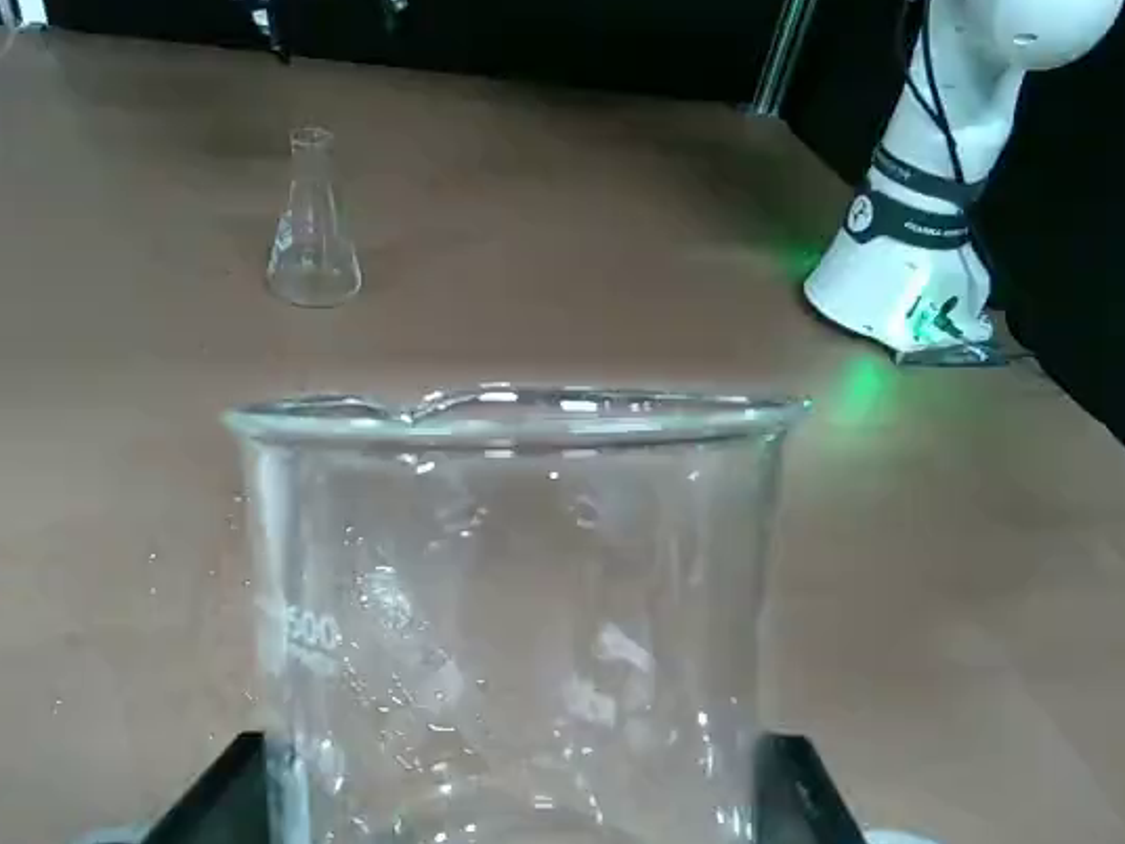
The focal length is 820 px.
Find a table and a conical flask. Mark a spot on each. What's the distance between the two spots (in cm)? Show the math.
Table: pixel (89, 450), depth ≈ 57.8 cm
Conical flask: pixel (313, 242), depth ≈ 73.9 cm
Offset in the image plane ≈ 22.4 cm
Depth offset = 73.9 - 57.8 = 16.1 cm
Distance = √(offset in the image plane² + depth offset²) = √(22.4² + 16.1²) = 27.6 cm
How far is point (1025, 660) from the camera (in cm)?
59.3
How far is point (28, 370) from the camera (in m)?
0.63
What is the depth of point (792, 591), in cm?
60.3
